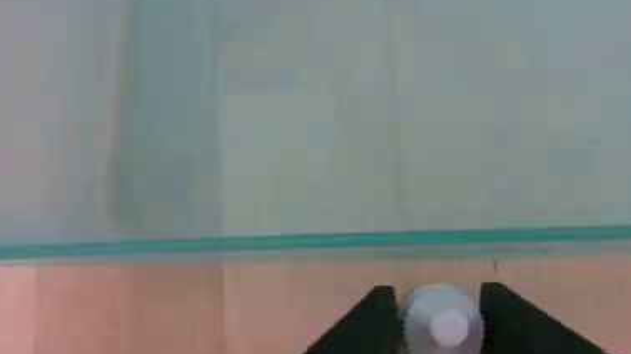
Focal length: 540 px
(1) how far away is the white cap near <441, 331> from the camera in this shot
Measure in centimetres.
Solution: Roughly 8.8 centimetres.
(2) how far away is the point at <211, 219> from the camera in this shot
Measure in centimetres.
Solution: Roughly 14.6 centimetres.
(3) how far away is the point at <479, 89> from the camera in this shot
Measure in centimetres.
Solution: Roughly 14.5 centimetres.
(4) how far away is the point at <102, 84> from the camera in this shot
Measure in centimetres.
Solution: Roughly 16.2 centimetres.
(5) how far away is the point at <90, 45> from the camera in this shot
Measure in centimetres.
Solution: Roughly 16.6 centimetres.
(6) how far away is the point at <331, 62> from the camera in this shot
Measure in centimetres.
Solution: Roughly 15.4 centimetres.
